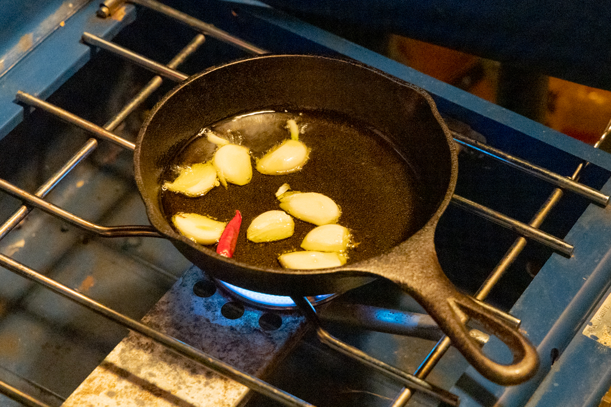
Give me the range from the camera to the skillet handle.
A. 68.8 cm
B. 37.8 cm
B

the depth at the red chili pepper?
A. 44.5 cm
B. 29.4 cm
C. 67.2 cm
A

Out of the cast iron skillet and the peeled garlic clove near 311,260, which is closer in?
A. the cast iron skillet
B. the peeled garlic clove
B

